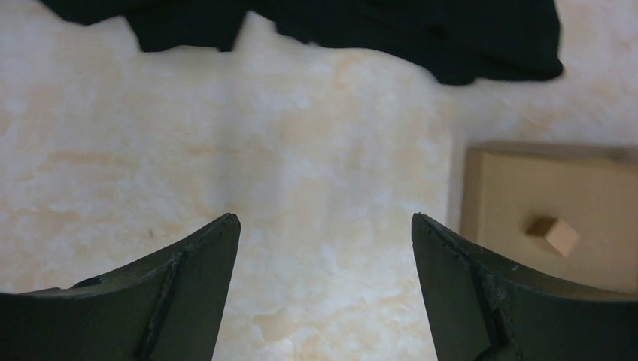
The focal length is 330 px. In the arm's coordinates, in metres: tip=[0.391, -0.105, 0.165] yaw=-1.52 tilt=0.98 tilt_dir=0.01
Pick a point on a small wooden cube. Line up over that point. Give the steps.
Small wooden cube: pixel (550, 229)
Where the gripper would land: (313, 220)
Gap right in the image ≈ 0.214 m
Gap up in the image ≈ -0.008 m
Image right, in the arm's axes = (cos(yaw), sin(yaw)) = (cos(-1.52), sin(-1.52)) = (0.051, -0.999)
Image up, in the arm's axes = (-sin(yaw), cos(yaw)) = (0.999, 0.051)
Move = gap right × image right + gap up × image up = 0.214 × (0.051, -0.999) + (-0.008) × (0.999, 0.051) = (0.003, -0.214) m
Target = tip + move = (0.391, -0.105) + (0.003, -0.214) = (0.394, -0.319) m
Length of the move = √(0.003² + (-0.214)²) = 0.214 m
Lined up already (within 0.02 m)? 0.214 ≥ 0.02, so no
